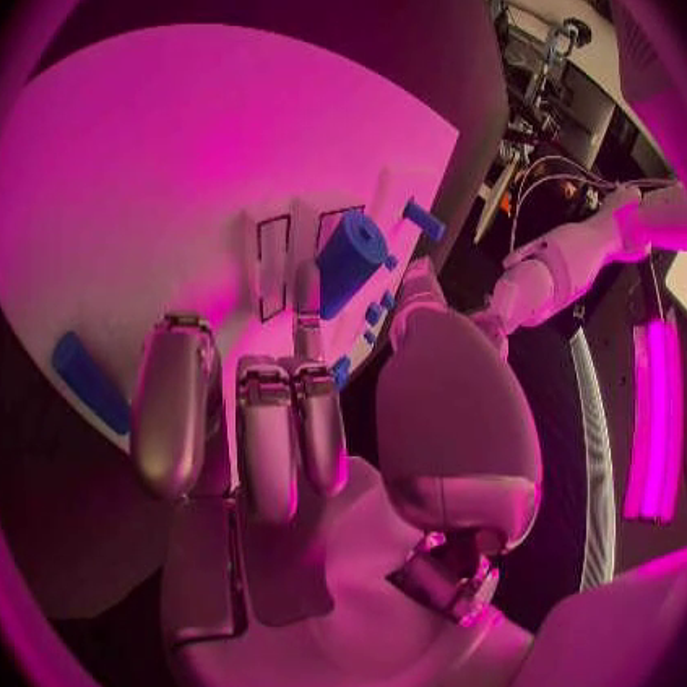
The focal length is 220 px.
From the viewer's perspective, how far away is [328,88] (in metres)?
0.082

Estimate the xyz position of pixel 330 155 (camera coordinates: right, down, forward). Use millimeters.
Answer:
(-8, -88, 110)

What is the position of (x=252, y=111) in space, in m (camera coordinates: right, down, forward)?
(-0.039, -0.077, 0.067)

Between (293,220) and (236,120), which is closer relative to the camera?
(236,120)

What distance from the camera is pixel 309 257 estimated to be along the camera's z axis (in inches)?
4.92

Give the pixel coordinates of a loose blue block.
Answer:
[91, 380]

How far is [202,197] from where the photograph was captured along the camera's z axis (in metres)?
0.074

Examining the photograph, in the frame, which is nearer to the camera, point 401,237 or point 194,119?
point 194,119

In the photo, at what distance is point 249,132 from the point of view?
72 mm

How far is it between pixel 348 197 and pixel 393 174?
0.196 feet

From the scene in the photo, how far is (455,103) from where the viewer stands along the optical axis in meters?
0.170

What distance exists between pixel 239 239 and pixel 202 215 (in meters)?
0.024

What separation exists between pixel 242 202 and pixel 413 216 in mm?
171

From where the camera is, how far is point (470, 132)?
241mm

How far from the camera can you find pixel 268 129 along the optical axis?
0.252ft

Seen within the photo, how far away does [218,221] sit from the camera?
8.6 centimetres

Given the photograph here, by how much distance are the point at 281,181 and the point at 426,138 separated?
0.163 m
